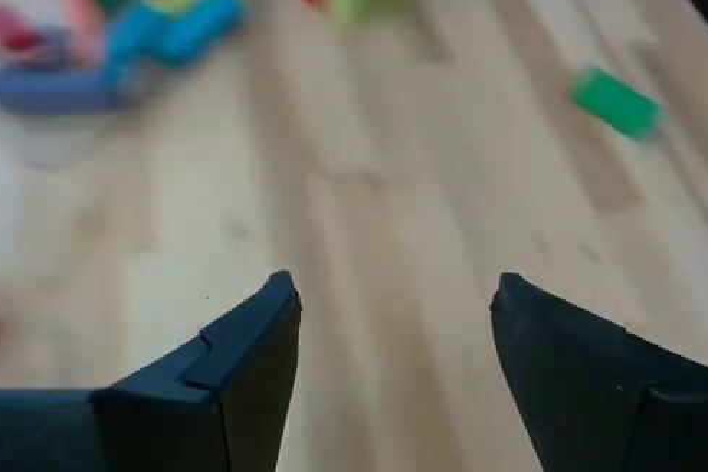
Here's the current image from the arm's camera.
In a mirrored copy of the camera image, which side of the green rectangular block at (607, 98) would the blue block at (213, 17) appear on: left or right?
right
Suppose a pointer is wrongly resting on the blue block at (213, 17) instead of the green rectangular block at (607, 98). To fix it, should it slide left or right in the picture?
right
